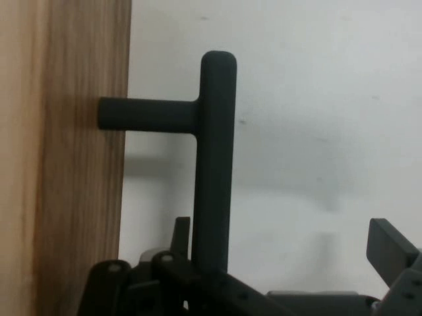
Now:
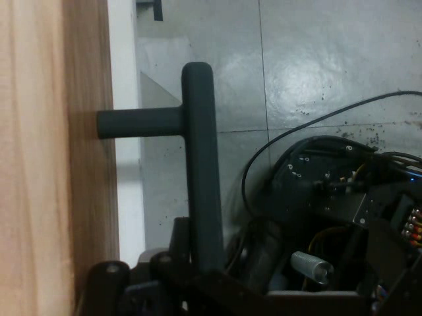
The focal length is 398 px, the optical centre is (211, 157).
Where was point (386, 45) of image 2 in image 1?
out of view
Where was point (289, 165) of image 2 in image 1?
out of view
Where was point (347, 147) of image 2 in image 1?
out of view
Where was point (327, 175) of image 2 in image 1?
out of view
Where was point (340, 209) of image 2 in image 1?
out of view
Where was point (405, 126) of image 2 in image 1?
out of view
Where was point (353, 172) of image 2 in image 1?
out of view
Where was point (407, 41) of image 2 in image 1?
out of view
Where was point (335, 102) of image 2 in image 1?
out of view
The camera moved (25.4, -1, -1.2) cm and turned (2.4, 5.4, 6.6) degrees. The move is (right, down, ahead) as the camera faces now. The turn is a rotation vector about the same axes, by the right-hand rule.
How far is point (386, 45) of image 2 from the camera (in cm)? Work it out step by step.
In image 1: out of view, so can't triangulate
Estimated depth ~ 100.2 cm
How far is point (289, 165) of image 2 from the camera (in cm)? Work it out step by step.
In image 1: out of view, so can't triangulate
Estimated depth ~ 76.8 cm
